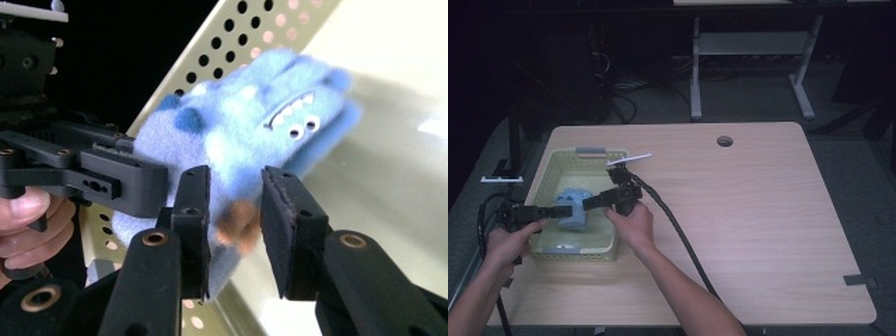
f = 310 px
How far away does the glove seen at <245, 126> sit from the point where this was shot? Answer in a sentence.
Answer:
Measured from the camera, the glove seen at <245, 126> is 131 millimeters away.
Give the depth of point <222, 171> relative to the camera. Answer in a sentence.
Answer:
From the lens, point <222, 171> is about 126 millimeters away.
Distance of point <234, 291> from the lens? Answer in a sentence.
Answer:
The depth of point <234, 291> is 210 millimeters.
